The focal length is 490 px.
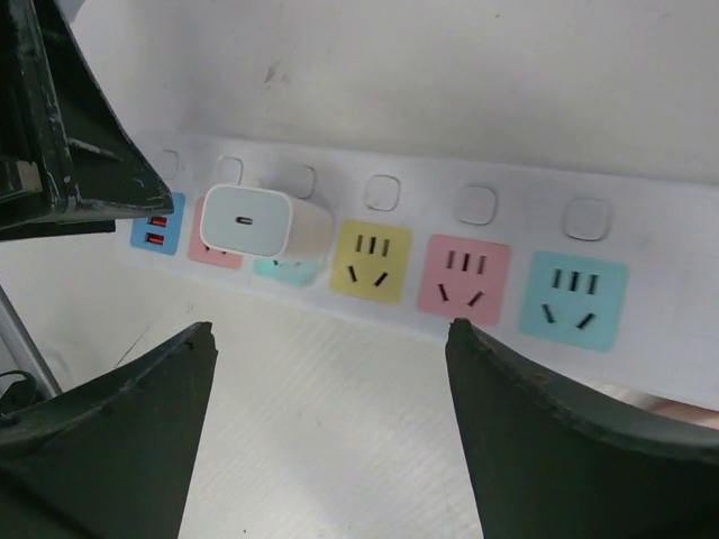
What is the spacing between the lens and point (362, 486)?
25.1 centimetres

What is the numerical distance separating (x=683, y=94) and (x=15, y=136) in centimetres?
25.2

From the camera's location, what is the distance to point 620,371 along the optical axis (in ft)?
0.62

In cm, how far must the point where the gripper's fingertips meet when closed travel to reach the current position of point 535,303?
9.4

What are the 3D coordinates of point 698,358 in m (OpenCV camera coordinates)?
(0.122, 0.032, 0.180)

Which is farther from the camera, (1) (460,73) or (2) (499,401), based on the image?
(1) (460,73)

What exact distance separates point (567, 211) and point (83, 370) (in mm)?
316

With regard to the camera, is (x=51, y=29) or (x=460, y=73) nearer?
(x=51, y=29)

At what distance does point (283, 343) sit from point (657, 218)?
0.604 ft

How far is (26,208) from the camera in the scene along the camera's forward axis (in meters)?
0.15

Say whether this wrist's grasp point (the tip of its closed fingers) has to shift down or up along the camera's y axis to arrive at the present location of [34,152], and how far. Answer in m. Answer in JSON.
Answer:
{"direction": "up", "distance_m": 0.056}

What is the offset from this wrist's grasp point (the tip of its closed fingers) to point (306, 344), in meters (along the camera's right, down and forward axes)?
(-0.021, 0.022, 0.115)

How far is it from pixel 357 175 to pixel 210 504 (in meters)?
0.21

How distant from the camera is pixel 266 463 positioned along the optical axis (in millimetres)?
271

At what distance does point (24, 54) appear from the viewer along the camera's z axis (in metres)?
0.15

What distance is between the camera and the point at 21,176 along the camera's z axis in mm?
140

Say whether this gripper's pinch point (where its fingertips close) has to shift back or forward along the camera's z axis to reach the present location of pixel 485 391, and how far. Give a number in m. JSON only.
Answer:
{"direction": "back", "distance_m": 0.036}

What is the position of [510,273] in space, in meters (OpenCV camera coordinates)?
(0.062, 0.001, 0.203)

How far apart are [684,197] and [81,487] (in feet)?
0.67

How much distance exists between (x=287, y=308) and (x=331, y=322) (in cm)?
2.8

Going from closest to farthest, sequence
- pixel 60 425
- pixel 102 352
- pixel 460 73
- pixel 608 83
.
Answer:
pixel 60 425
pixel 608 83
pixel 460 73
pixel 102 352

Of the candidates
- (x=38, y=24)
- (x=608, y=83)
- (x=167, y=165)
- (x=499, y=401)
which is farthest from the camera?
(x=167, y=165)

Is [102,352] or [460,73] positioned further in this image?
[102,352]

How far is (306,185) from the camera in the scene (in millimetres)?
235

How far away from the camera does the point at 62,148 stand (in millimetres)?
155

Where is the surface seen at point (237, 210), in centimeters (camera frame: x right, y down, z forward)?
(-5.1, -2.5, 19.9)

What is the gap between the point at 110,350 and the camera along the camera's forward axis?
316mm
